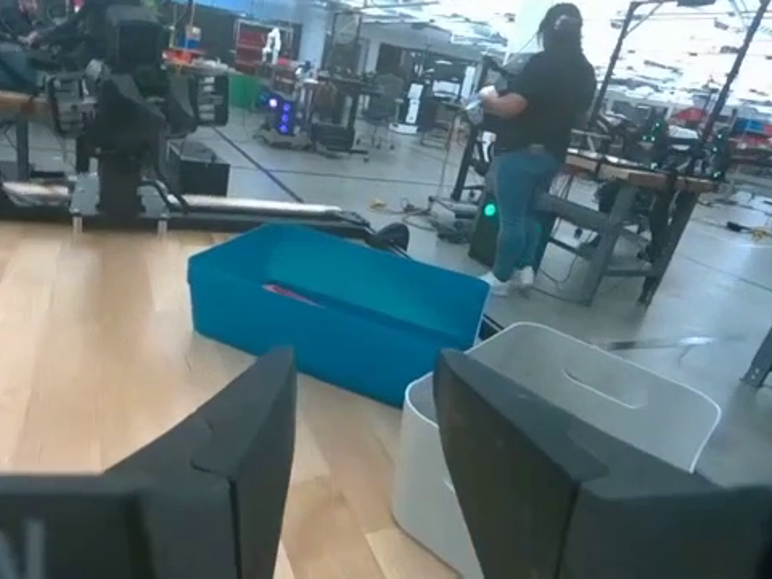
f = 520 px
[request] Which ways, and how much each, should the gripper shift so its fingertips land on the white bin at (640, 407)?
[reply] right: 228 mm, down: 158 mm and forward: 225 mm
